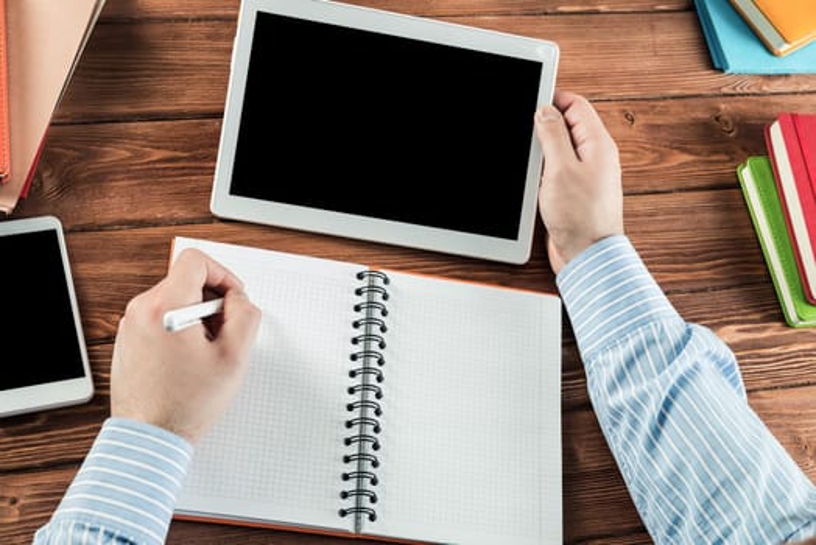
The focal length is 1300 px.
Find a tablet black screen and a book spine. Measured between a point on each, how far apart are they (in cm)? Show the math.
Tablet black screen: at (386, 128), depth ≈ 100.9 cm
Book spine: at (365, 399), depth ≈ 95.9 cm
Difference across the image ≈ 20.6 cm
Depth difference = 100.9 - 95.9 = 5.0 cm
Distance = √(difference across the image² + depth difference²) = √(20.6² + 5.0²) = 21.2 cm
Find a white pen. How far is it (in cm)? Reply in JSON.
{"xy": [192, 313], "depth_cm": 86.1}
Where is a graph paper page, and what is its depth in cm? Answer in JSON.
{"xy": [281, 397], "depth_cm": 94.5}
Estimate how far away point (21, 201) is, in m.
0.96
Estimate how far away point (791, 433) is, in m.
1.04
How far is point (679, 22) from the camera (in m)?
1.14
